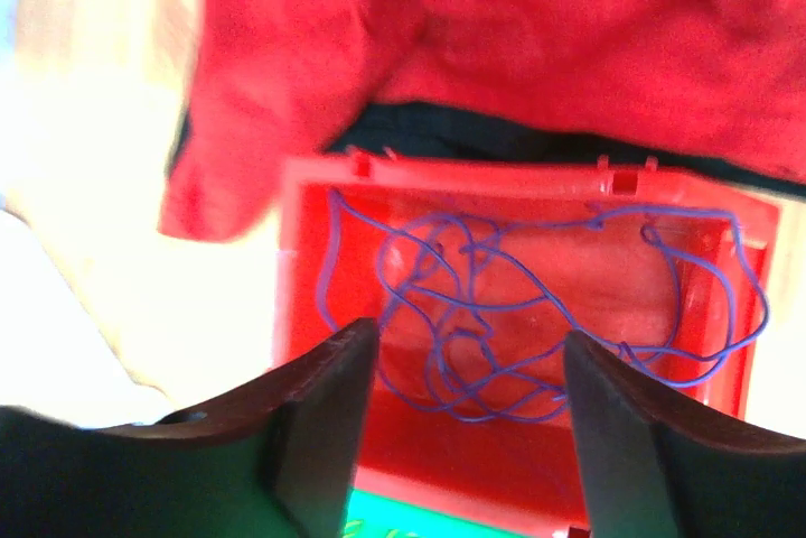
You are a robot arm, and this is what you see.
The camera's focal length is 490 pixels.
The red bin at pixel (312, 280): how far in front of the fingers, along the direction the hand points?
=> Close to 36 mm.
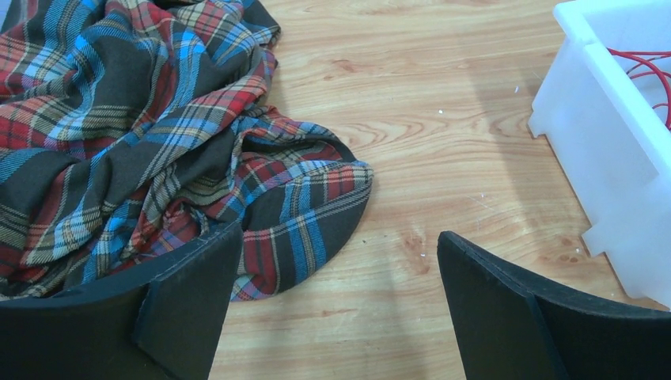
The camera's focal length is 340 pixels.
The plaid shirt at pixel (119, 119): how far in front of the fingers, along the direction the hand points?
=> Close to 87 mm.
